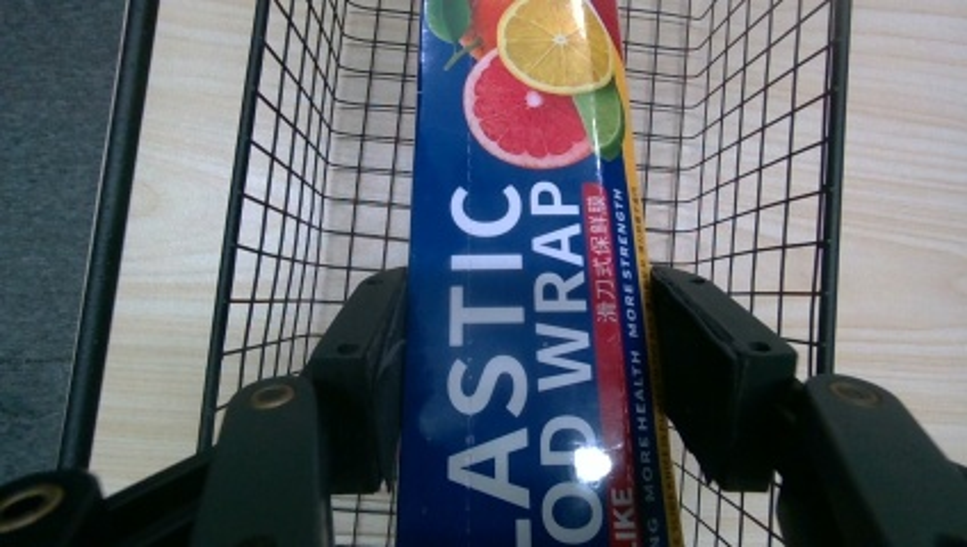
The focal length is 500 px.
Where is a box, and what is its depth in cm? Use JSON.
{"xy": [534, 461], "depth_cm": 7.1}
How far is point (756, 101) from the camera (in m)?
0.210
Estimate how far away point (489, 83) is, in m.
0.095
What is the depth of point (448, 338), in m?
0.078
